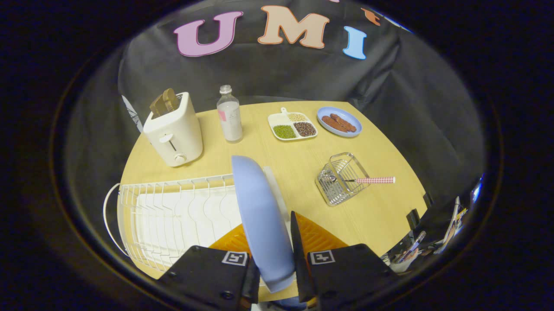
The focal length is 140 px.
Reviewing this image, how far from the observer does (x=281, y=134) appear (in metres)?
0.459

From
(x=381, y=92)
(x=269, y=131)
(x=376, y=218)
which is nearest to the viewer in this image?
(x=376, y=218)

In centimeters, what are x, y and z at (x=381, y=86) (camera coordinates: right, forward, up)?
(79.9, 72.5, 67.3)

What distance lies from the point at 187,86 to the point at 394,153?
102.7 centimetres

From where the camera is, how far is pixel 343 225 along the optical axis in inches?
11.62

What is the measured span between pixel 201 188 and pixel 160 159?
0.747ft

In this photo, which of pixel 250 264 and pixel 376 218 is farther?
pixel 376 218

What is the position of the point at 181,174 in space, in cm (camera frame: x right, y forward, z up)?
(-28.3, 33.7, -4.3)

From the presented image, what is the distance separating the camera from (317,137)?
0.489 m

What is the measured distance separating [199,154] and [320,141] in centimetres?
39.6

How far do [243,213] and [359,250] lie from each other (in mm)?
77

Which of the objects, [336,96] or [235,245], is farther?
[336,96]

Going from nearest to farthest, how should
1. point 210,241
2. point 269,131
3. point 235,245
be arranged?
point 235,245, point 210,241, point 269,131

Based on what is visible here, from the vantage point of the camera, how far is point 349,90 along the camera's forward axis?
2.437ft

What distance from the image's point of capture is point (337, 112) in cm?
59.3

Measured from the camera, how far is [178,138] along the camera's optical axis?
27.9 cm

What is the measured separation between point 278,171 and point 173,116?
0.315m

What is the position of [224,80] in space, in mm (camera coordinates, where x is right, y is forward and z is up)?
(-271, 551, 453)

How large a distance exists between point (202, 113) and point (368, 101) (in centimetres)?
109.2

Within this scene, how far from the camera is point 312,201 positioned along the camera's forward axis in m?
0.333

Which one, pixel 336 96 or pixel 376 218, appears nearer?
pixel 376 218

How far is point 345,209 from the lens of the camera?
1.062 feet

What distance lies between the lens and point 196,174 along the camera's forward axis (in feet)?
1.129
